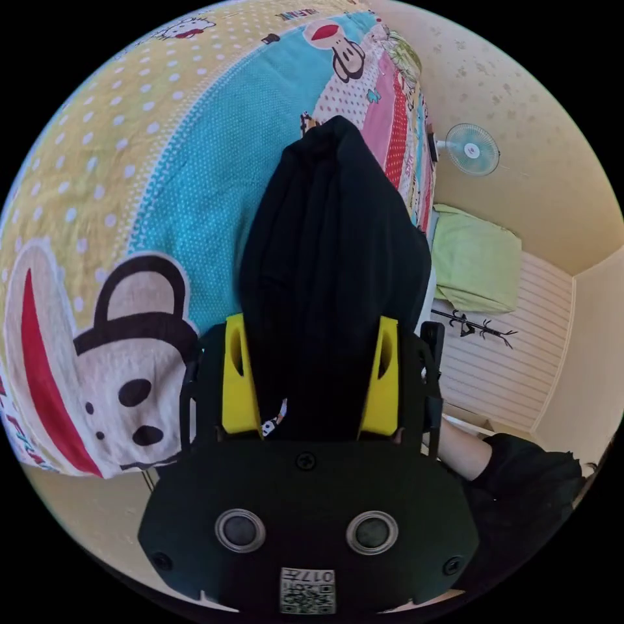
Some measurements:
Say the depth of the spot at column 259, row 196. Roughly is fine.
It's roughly 10 centimeters from the lens.
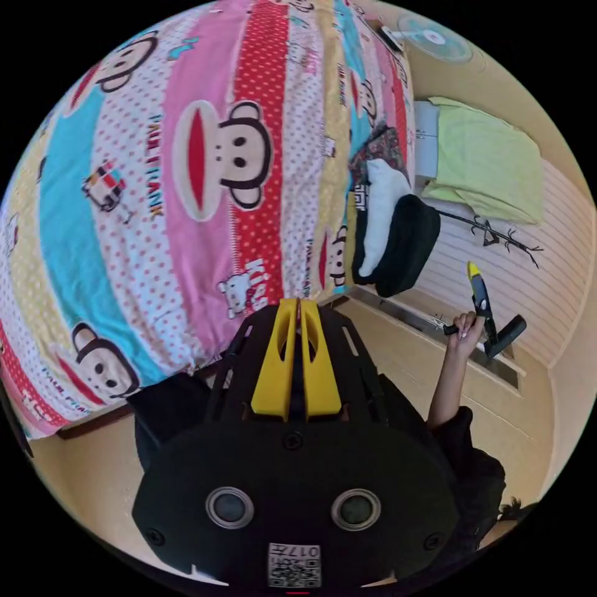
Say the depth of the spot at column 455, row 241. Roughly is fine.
It's roughly 109 centimeters from the lens.
